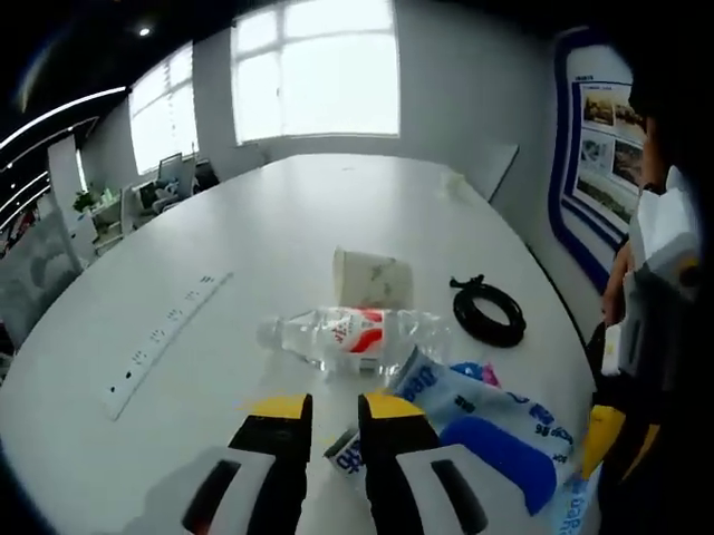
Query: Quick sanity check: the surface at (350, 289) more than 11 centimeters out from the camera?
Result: yes
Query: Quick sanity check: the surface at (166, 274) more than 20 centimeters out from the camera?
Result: yes
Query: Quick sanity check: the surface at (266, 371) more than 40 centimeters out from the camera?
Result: no
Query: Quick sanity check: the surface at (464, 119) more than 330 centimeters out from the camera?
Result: no
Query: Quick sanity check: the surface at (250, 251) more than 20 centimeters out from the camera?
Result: yes
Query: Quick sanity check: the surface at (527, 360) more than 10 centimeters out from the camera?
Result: yes
